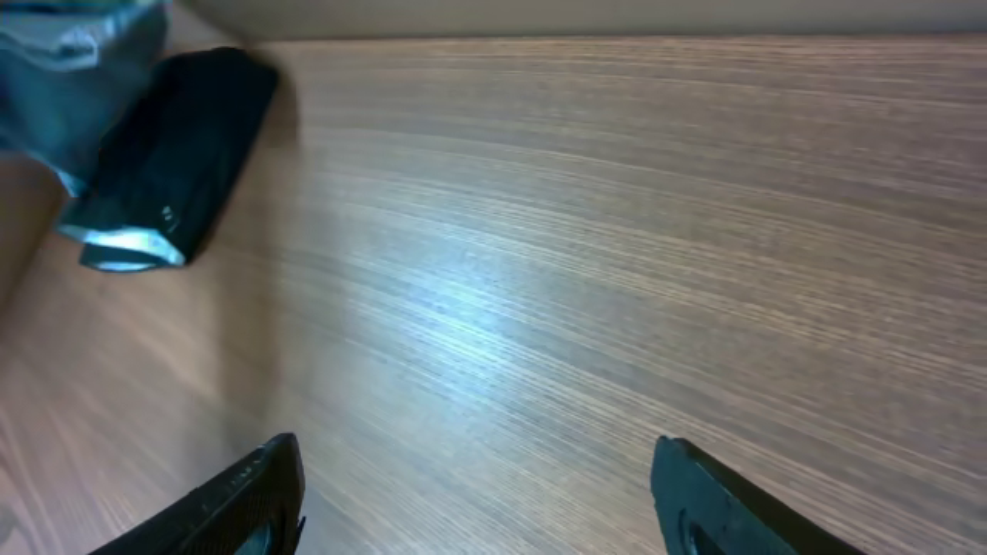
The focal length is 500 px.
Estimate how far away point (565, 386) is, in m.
0.29
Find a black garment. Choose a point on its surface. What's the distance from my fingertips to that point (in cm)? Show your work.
Where the fingertips would meet: at (487, 459), depth ~ 9.5 cm
Black garment: at (176, 147), depth ~ 53.7 cm
Ahead = object depth - fingertip depth = 53.7 - 9.5 = 44.2 cm
Right of the fingertips ~ -33.7 cm
Down from the fingertips ~ -17.4 cm
Straight-line distance = sqrt(ahead**2 + right**2 + down**2) = sqrt(44.2**2 + (-33.7)**2 + (-17.4)**2) = 58.2 cm
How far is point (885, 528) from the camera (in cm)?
20.9
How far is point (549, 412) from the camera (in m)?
0.29
